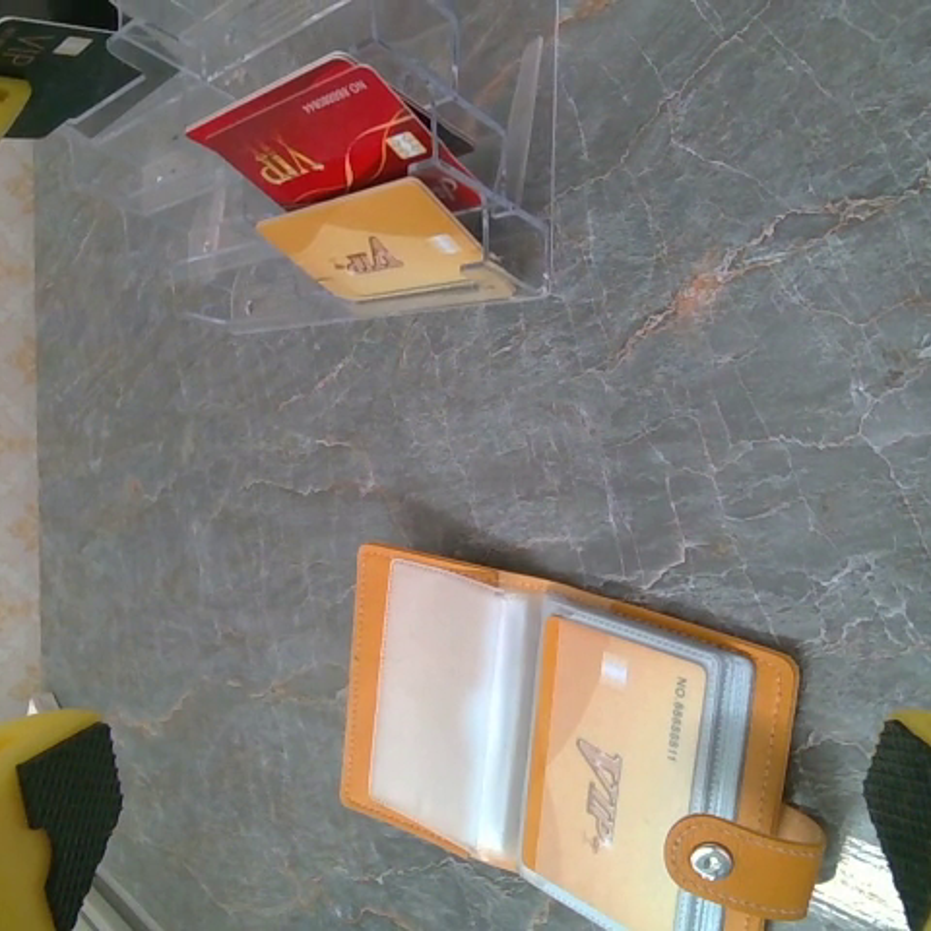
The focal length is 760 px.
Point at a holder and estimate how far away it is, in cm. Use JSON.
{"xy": [369, 776], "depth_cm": 28.3}
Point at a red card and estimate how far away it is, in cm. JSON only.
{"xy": [319, 130], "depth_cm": 22.7}
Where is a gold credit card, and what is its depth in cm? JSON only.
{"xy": [625, 767], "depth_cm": 22.1}
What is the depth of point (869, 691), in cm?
18.7
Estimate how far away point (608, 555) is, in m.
0.24
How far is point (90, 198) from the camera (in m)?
0.49
